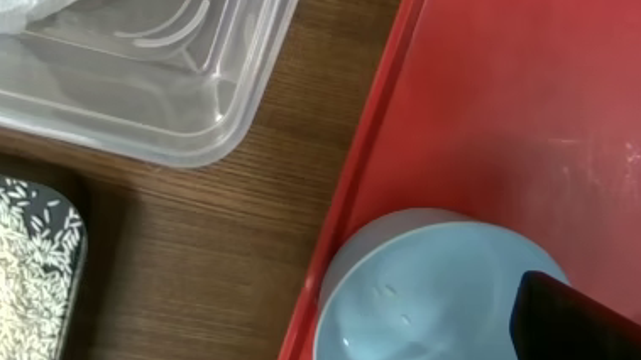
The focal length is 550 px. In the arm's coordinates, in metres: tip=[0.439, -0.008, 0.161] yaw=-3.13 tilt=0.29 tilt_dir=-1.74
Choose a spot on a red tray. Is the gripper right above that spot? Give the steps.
Red tray: at (579, 112)
Spot straight below the gripper: (230, 117)
Error right in the image ≈ 0.171 m
Error up in the image ≈ 0.002 m
Image right, in the arm's axes = (cos(yaw), sin(yaw)) = (cos(-3.13), sin(-3.13)) = (-1.000, -0.012)
Image up, in the arm's axes = (-sin(yaw), cos(yaw)) = (0.012, -1.000)
Move = error right * image right + error up * image up = 0.171 * (-1.000, -0.012) + 0.002 * (0.012, -1.000) = (-0.171, -0.004) m
New position = tip + move = (0.439, -0.008) + (-0.171, -0.004) = (0.268, -0.012) m
Distance to move = sqrt((-0.171)^2 + (-0.004)^2) = 0.171 m
Lined up (within 0.02 m)? 0.171 >= 0.02, so no
